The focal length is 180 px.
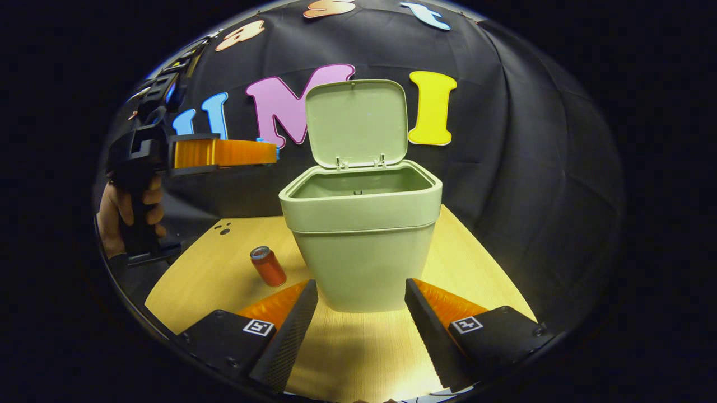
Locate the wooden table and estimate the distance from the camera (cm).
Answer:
[476,263], 37.2 cm

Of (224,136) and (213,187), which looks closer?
(224,136)

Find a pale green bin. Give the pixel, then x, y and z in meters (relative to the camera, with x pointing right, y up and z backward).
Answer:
(361,224), at (0.004, -0.019, -0.184)

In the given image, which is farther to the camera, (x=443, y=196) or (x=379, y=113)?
(x=443, y=196)

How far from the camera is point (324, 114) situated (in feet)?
0.961

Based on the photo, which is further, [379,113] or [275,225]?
[275,225]

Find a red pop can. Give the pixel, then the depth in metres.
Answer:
[269,267], 0.363 metres

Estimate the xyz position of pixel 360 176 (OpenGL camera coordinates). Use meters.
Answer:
(0.005, 0.069, -0.352)

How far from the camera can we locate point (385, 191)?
0.372 m

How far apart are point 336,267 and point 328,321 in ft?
0.602

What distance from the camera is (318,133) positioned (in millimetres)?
314

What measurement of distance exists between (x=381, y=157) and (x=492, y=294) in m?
0.422

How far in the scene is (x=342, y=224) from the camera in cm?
18.6

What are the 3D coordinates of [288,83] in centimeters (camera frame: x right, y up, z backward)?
(-20.8, 42.3, -38.7)

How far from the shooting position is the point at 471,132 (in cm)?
47.2

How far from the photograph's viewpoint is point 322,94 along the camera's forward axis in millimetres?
268

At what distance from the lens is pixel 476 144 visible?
0.497 metres

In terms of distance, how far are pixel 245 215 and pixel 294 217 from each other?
28.94 inches

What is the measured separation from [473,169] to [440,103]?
30.2 cm

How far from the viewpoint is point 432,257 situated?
0.427 meters
